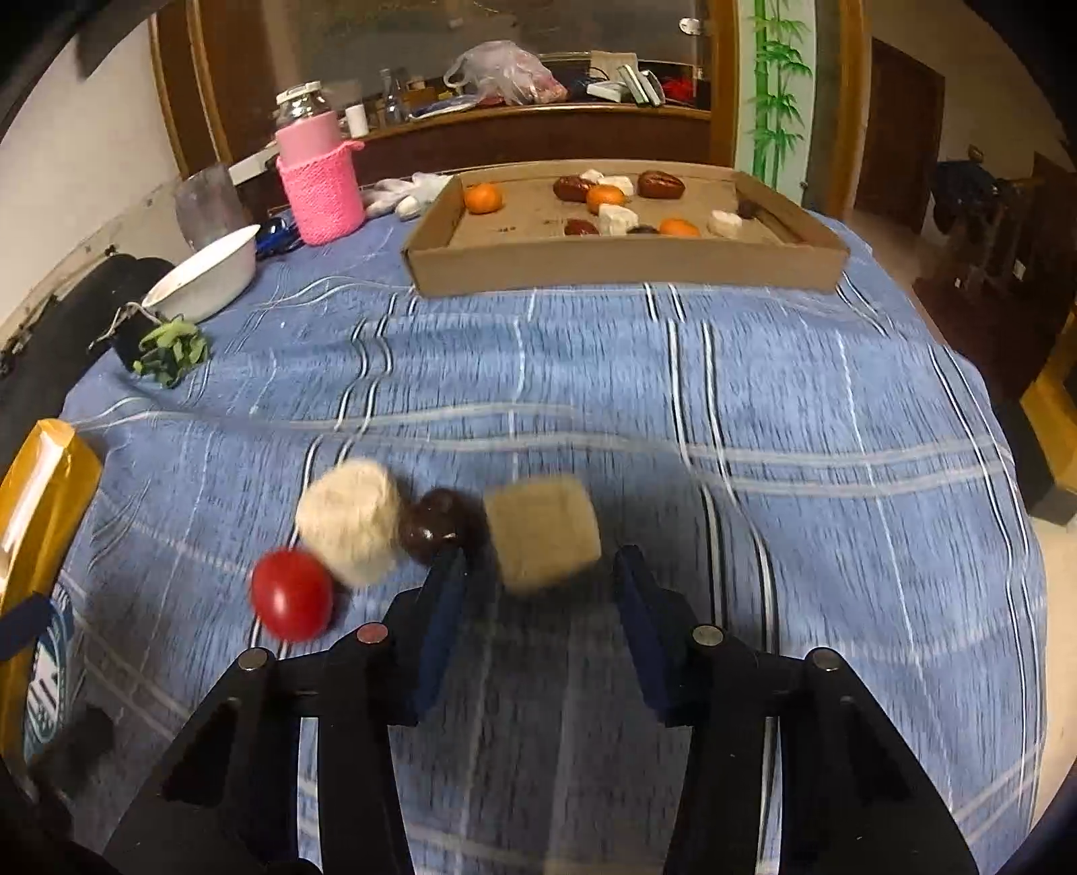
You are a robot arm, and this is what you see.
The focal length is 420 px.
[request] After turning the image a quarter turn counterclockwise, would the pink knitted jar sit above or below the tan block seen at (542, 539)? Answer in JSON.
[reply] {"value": "below"}
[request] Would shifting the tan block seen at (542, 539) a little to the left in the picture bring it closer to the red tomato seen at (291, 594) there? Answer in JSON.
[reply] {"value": "yes"}
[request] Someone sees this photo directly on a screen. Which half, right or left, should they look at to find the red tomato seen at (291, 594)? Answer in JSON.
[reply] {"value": "left"}
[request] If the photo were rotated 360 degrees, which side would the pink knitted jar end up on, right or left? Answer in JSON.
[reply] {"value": "left"}
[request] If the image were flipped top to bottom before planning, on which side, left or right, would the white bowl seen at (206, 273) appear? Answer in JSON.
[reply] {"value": "left"}
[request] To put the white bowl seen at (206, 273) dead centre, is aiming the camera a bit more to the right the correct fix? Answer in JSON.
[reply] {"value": "no"}
